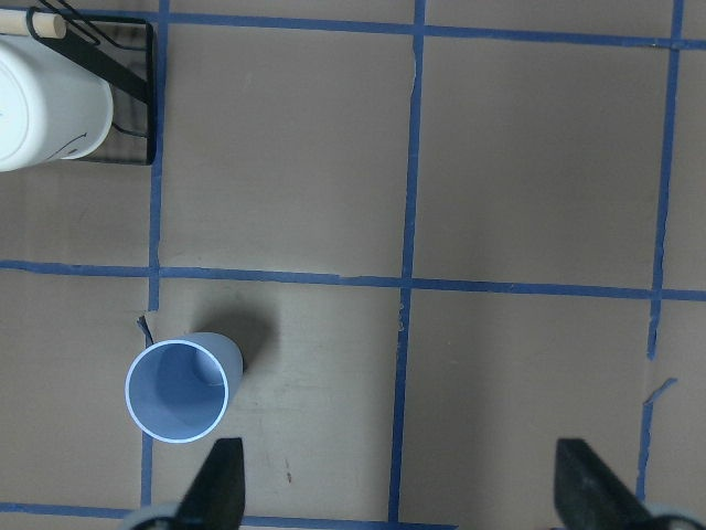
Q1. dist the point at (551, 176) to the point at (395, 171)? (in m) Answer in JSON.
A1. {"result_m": 0.147}

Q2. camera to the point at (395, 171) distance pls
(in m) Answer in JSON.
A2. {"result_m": 0.481}

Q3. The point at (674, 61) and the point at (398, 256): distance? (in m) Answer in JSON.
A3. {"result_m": 0.318}

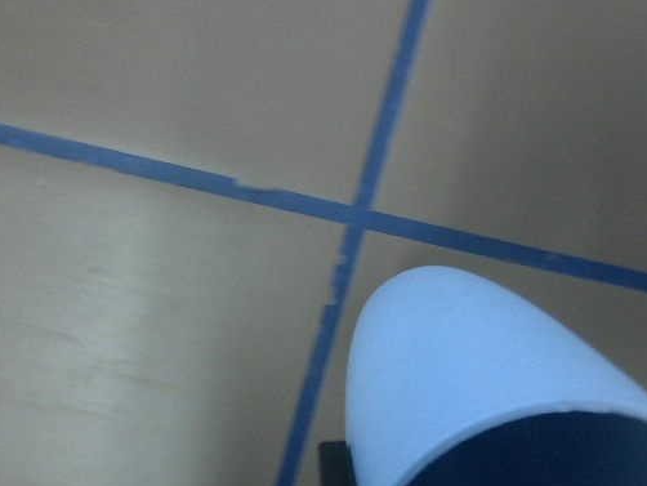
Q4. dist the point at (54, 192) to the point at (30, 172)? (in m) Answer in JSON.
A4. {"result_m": 0.015}

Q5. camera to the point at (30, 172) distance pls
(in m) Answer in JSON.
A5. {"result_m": 0.291}

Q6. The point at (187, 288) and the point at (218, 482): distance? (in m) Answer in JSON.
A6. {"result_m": 0.104}

